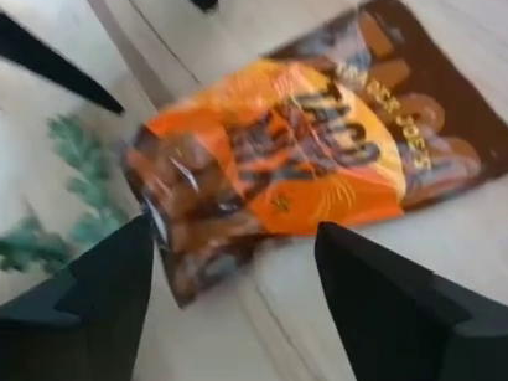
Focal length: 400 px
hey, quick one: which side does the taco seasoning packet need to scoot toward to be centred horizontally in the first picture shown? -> Left.
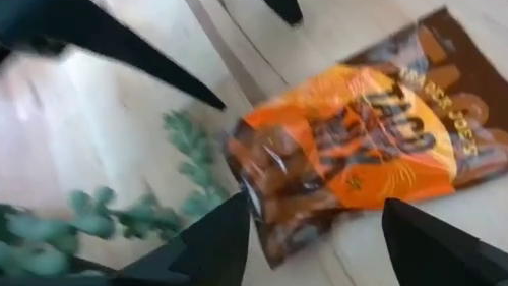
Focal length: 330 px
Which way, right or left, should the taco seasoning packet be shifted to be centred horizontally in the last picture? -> Left.
